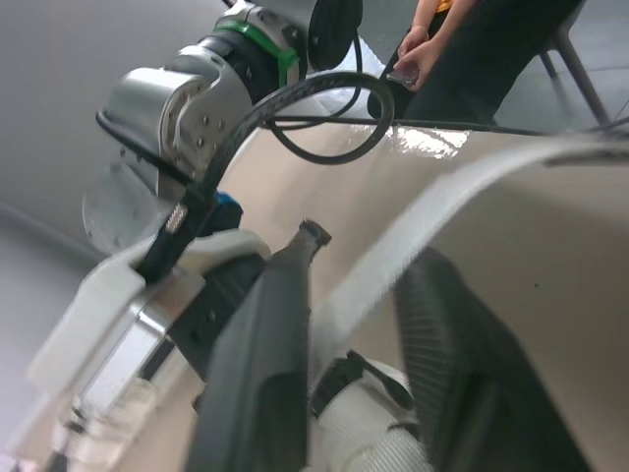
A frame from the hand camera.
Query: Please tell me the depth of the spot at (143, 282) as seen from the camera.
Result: Approximately 11.7cm.
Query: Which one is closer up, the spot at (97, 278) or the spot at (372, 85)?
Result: The spot at (97, 278).
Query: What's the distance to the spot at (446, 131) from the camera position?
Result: Approximately 28.0cm.
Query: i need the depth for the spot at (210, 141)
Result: Approximately 21.9cm.
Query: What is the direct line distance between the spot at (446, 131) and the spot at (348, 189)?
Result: Approximately 9.0cm.
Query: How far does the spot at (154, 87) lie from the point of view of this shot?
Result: Approximately 20.3cm.
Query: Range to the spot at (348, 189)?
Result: Approximately 32.9cm.
